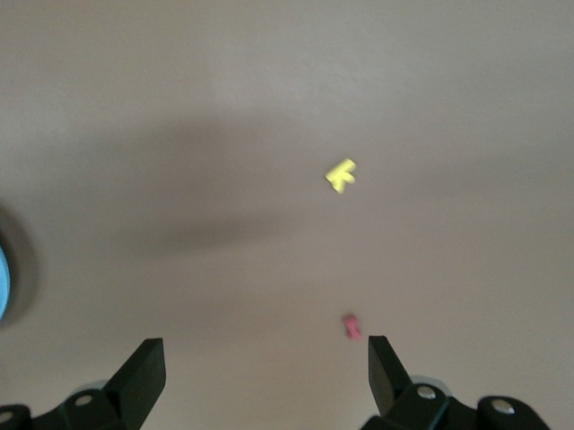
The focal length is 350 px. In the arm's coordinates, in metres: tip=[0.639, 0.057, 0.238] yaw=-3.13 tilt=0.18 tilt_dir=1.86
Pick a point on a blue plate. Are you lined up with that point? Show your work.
Blue plate: pixel (4, 273)
Spot straight below the gripper: (266, 208)
Gap right in the image ~ -0.285 m
Gap up in the image ~ -0.058 m
Image right, in the arm's axes = (cos(yaw), sin(yaw)) = (cos(-3.13), sin(-3.13)) = (-1.000, -0.012)
Image up, in the arm's axes = (-sin(yaw), cos(yaw)) = (0.012, -1.000)
Move = gap right * image right + gap up * image up = -0.285 * (-1.000, -0.012) + (-0.058) * (0.012, -1.000) = (0.284, 0.061) m
Goal = tip + move = (0.639, 0.057) + (0.284, 0.061) = (0.923, 0.118) m
Length of the move = sqrt(0.284**2 + 0.061**2) = 0.290 m
Lined up (within 0.02 m)? 0.290 >= 0.02, so no
